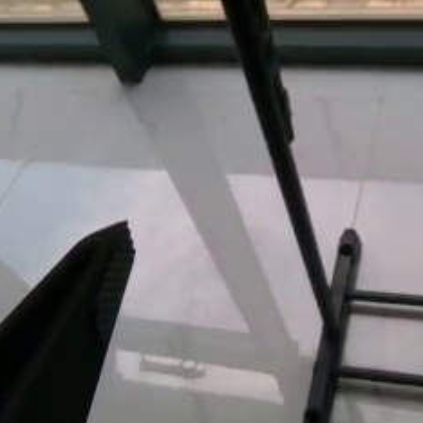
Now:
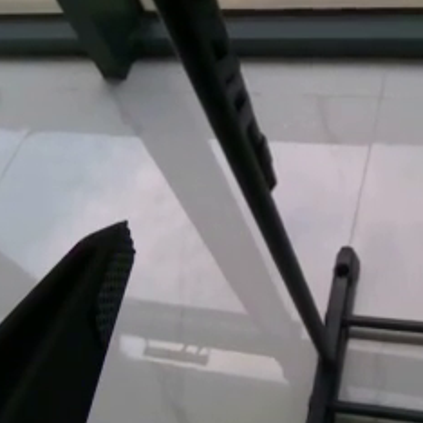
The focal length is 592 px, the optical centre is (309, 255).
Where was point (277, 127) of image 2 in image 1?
hidden
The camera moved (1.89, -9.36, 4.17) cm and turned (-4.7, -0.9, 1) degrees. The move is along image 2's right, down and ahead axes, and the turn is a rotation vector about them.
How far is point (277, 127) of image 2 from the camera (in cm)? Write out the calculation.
In image 1: hidden, so can't triangulate
Depth ≈ 90.9 cm
